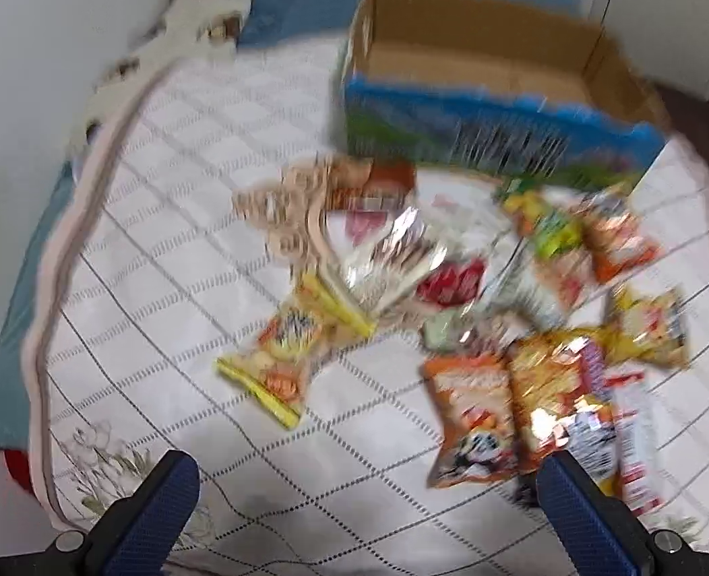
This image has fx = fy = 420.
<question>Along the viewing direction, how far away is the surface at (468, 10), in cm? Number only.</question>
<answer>42.6</answer>
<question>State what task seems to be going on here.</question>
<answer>The gripper seems to be sorting or picking up small packaged items, perhaps to put them in the box.</answer>
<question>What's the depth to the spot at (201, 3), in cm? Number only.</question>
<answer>110.1</answer>
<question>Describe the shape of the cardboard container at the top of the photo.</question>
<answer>It is a rectangular box with an open top.</answer>
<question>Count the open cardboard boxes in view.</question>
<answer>One box</answer>
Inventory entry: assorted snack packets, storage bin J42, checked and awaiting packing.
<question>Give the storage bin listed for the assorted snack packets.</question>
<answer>J42</answer>
